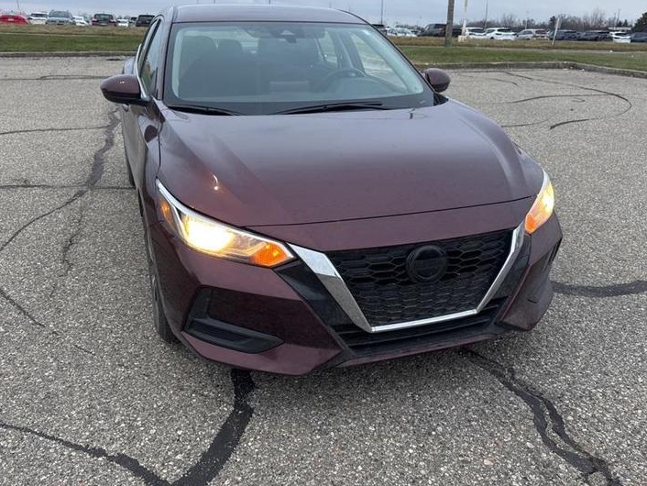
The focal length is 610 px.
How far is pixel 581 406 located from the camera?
2.53 metres

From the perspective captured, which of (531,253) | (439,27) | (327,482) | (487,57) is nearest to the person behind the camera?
(327,482)

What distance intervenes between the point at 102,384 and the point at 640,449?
2.18 m

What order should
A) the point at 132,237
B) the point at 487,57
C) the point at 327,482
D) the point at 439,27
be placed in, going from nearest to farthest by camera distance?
the point at 327,482, the point at 132,237, the point at 487,57, the point at 439,27

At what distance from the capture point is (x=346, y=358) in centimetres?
237

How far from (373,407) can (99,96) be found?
913 cm

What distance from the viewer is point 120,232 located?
432 centimetres

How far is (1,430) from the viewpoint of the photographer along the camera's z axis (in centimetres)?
239

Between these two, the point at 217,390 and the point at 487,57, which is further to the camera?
the point at 487,57

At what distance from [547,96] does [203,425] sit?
10244mm

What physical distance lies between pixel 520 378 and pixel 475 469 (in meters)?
0.65

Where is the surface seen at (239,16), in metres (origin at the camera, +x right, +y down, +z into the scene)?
(-0.57, -1.55, 4.19)

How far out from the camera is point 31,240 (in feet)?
13.7

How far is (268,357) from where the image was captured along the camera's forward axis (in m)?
2.37

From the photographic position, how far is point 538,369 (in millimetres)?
2785

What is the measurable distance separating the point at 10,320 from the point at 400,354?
6.69ft

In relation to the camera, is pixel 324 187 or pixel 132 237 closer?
pixel 324 187

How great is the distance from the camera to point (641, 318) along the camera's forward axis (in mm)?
3216

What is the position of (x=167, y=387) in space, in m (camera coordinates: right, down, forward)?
(-0.67, 0.62, 2.65)

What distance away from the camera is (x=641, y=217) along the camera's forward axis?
4.73 meters

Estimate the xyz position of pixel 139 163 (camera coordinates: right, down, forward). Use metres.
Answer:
(-1.01, -0.44, 3.39)

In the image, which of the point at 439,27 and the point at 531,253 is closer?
the point at 531,253

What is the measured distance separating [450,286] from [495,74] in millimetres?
13656
